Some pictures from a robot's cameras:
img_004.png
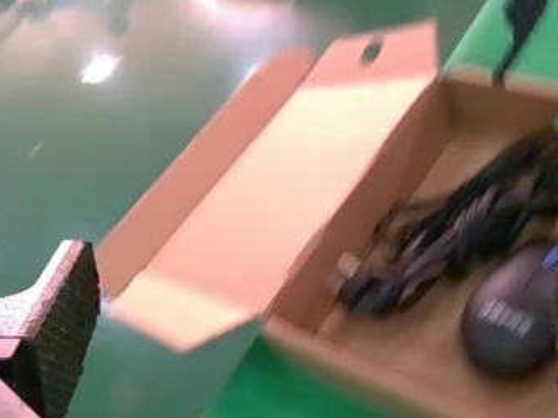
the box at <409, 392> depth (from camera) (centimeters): 38.4
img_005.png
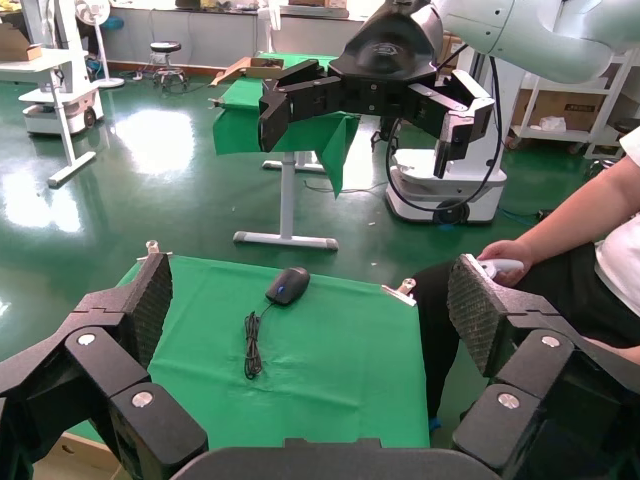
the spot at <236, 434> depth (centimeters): 60.6
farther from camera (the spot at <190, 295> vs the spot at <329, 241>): spot at <329, 241>
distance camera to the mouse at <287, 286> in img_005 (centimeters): 86.5
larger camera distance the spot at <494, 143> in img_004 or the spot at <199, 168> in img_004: spot at <199, 168> in img_004
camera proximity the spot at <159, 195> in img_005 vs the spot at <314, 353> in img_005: spot at <314, 353> in img_005
